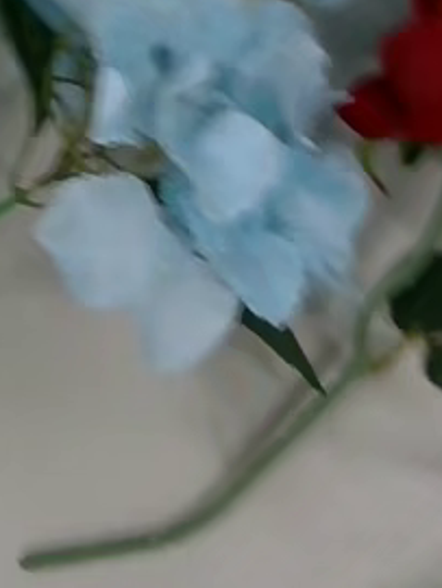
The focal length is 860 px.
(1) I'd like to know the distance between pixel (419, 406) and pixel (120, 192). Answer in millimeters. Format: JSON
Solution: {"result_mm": 148}
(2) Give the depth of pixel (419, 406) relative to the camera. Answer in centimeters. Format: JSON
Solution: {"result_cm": 31.7}
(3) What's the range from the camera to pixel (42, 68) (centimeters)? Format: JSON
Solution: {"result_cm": 24.5}
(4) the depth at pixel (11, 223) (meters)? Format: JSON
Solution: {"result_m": 0.346}
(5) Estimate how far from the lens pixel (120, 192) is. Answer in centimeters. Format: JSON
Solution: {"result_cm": 22.5}
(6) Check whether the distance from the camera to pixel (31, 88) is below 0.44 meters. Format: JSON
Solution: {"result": true}
